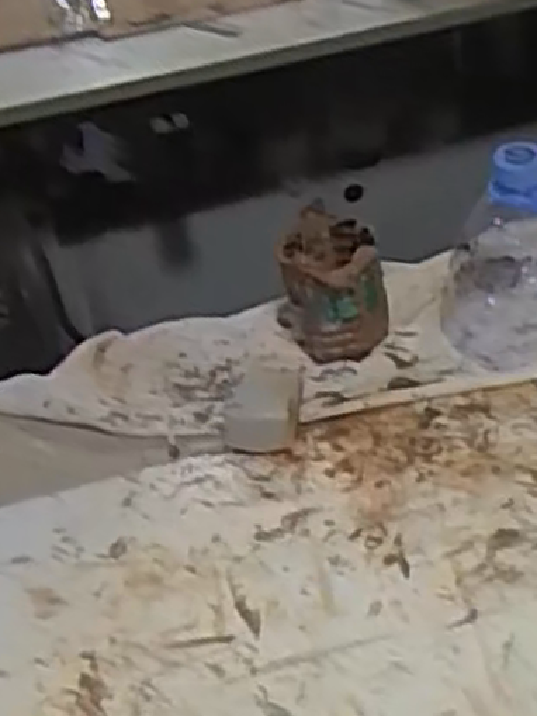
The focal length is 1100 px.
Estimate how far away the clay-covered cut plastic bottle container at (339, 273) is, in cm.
70.5
